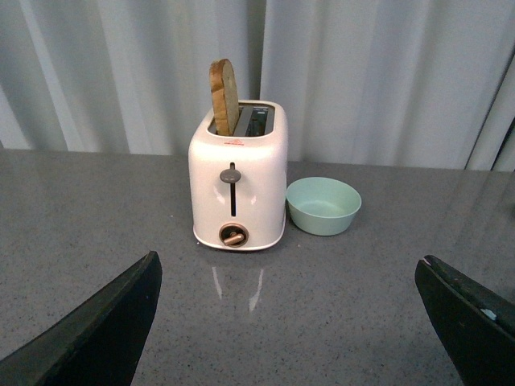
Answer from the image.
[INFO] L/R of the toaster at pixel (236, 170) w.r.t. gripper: left
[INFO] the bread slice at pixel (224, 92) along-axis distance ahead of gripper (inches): 14.0
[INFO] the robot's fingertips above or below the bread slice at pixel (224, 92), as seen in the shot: below
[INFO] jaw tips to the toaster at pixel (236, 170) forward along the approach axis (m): 0.258
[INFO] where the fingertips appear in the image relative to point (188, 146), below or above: below
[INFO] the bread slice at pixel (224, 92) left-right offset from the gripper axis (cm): 5.1 to the left
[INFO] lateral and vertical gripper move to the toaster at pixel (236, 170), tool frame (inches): 1.2 to the left / 3.5 down
